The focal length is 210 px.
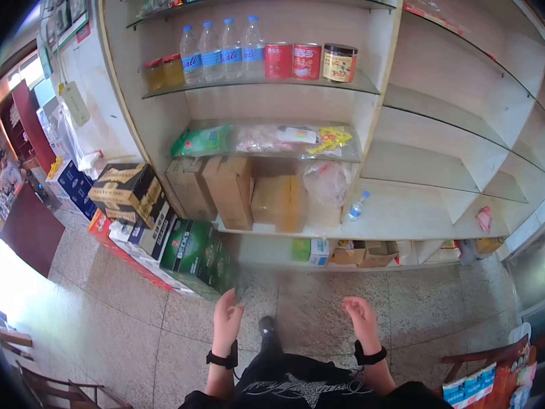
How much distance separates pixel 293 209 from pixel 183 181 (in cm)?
51.0

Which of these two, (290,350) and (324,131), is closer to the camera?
(324,131)

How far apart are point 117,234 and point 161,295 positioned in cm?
85.8

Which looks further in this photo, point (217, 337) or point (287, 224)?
point (287, 224)

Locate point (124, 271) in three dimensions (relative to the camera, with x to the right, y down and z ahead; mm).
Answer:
(-1331, 593, 1461)

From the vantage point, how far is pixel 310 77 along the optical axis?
0.528 meters

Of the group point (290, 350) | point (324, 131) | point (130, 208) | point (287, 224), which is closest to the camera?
point (130, 208)

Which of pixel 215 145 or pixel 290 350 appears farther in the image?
pixel 290 350

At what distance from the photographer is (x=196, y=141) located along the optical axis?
746mm

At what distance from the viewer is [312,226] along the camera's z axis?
972mm

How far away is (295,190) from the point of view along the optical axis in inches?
37.34

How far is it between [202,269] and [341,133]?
805 millimetres

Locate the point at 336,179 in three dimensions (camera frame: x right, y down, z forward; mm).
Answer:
(273, -107, 857)

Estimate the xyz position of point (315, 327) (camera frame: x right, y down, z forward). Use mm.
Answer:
(277, 820, 1202)

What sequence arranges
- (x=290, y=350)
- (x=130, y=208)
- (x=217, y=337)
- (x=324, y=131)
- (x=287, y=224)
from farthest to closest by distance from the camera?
(x=290, y=350), (x=287, y=224), (x=324, y=131), (x=130, y=208), (x=217, y=337)

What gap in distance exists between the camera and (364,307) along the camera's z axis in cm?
37.8

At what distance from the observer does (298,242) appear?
1.300 meters

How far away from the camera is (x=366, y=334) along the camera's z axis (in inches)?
13.23

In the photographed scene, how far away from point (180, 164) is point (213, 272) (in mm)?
532

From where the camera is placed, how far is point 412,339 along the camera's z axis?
1.024m

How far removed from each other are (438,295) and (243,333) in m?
1.550

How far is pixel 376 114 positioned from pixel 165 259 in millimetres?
1018

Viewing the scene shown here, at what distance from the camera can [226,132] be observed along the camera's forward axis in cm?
77.4
